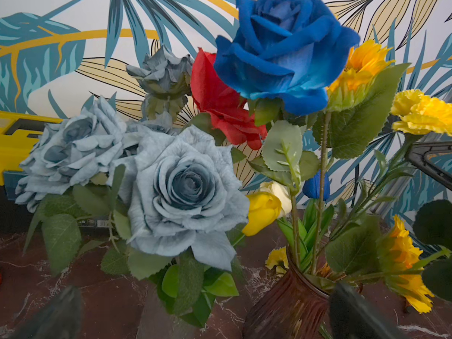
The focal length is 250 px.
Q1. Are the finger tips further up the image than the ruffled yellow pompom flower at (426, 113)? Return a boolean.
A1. false

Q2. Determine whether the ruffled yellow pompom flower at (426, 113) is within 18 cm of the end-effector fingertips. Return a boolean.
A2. false

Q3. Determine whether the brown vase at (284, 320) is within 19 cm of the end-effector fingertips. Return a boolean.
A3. false

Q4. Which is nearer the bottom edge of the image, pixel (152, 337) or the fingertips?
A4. pixel (152, 337)

